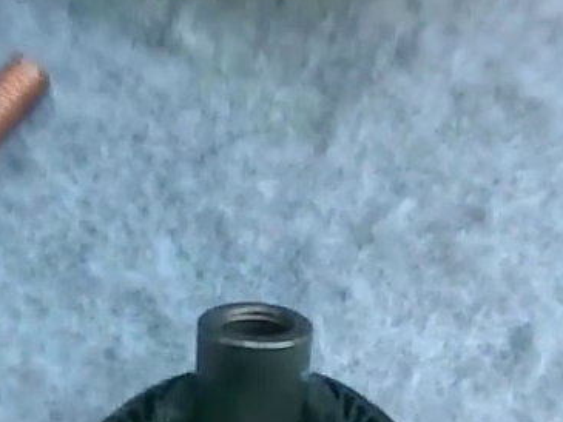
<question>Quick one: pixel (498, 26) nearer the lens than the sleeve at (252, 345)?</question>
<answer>no</answer>
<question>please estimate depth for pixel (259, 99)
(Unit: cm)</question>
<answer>about 15.4 cm</answer>
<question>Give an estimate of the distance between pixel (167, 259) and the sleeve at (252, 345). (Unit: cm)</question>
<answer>about 4.7 cm</answer>
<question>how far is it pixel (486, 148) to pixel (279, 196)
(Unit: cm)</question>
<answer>about 4.8 cm</answer>
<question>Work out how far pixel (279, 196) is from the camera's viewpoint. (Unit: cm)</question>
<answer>about 15.2 cm</answer>
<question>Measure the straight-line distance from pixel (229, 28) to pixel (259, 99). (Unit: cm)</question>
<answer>about 1.7 cm</answer>
